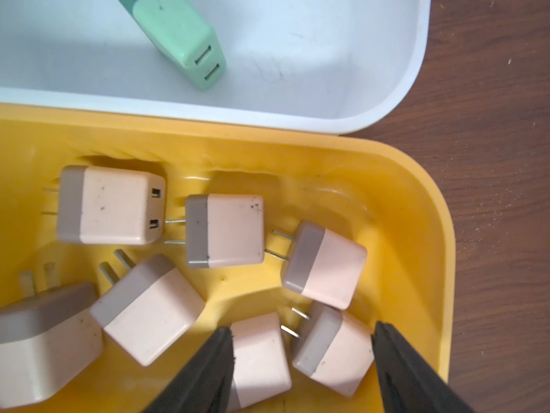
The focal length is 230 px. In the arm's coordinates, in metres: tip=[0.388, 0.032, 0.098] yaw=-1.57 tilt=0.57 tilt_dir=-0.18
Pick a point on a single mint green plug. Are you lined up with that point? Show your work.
Single mint green plug: pixel (178, 39)
Spot straight below the gripper: (285, 292)
Error right in the picture ≈ -0.064 m
Error up in the picture ≈ 0.138 m
Picture right, in the arm's axes = (cos(yaw), sin(yaw)) = (cos(-1.57), sin(-1.57)) = (0.001, -1.000)
Picture up, in the arm's axes = (-sin(yaw), cos(yaw)) = (1.000, 0.001)
Move = error right · picture right + error up · picture up = -0.064 · (0.001, -1.000) + 0.138 · (1.000, 0.001) = (0.138, 0.064) m
Target = tip + move = (0.388, 0.032) + (0.138, 0.064) = (0.526, 0.096) m
Distance to move = √(0.138² + 0.064²) = 0.152 m
Lined up (within 0.02 m)? 0.152 ≥ 0.02, so no
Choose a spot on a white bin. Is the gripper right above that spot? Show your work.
White bin: pixel (314, 71)
Spot straight below the gripper: (285, 292)
Error right in the picture ≈ 0.018 m
Error up in the picture ≈ 0.153 m
Picture right, in the arm's axes = (cos(yaw), sin(yaw)) = (cos(-1.57), sin(-1.57)) = (0.001, -1.000)
Picture up, in the arm's axes = (-sin(yaw), cos(yaw)) = (1.000, 0.001)
Move = error right · picture right + error up · picture up = 0.018 · (0.001, -1.000) + 0.153 · (1.000, 0.001) = (0.153, -0.018) m
Target = tip + move = (0.388, 0.032) + (0.153, -0.018) = (0.541, 0.014) m
Distance to move = √(0.153² + (-0.018)²) = 0.154 m
Lined up (within 0.02 m)? 0.154 ≥ 0.02, so no
